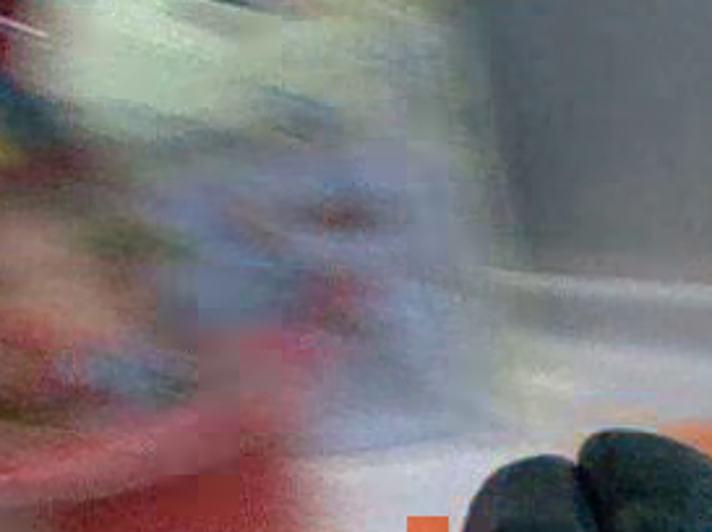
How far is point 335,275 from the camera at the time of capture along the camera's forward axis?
1.389 ft

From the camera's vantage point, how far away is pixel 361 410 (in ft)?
1.464

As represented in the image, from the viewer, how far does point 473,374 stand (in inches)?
17.18

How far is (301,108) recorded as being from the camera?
1.308 ft

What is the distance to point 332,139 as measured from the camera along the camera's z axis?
401 mm

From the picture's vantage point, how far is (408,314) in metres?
0.425

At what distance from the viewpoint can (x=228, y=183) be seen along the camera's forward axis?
1.365 feet

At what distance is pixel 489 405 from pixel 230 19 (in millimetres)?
188

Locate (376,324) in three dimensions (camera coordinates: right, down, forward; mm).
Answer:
(9, 24, 429)

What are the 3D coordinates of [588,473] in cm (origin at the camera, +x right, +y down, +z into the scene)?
(2.0, 1.8, 8.8)

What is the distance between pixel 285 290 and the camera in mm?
430

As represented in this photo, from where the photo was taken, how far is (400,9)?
15.84 inches

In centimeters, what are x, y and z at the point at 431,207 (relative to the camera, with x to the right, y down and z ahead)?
(3.0, -2.2, 41.1)
